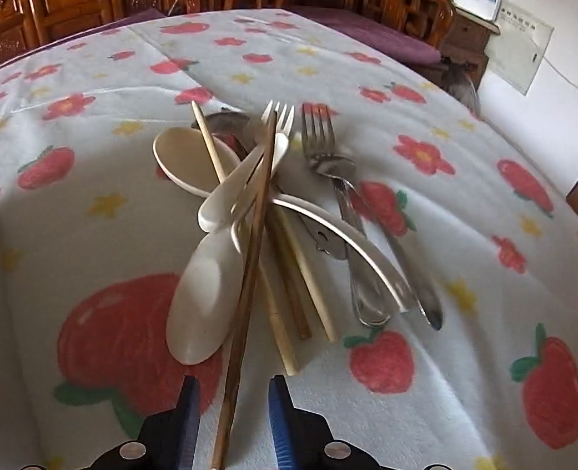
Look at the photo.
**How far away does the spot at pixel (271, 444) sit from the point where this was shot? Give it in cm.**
12 cm

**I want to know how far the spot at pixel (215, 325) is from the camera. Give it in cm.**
14 cm

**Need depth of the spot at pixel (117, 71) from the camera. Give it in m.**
0.33 m

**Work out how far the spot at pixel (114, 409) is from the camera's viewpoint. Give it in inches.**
4 in

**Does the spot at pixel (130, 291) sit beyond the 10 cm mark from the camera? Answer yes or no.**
Yes

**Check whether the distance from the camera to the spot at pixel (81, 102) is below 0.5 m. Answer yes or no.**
Yes

